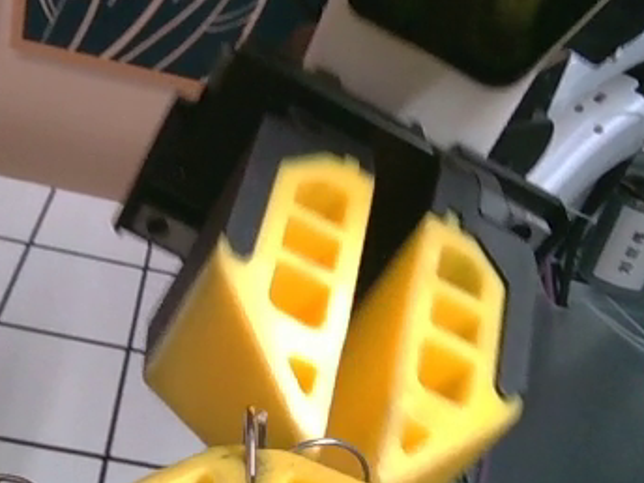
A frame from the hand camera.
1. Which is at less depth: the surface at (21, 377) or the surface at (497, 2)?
the surface at (497, 2)
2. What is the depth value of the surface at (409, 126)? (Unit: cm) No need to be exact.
17 centimeters
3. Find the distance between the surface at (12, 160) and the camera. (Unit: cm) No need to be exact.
72 centimeters
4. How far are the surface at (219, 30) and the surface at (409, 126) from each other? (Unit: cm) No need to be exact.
55 centimeters
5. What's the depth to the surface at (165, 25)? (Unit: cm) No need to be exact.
67 centimeters
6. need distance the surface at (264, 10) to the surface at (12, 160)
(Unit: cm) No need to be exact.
30 centimeters
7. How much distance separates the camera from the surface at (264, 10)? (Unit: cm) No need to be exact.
67 centimeters
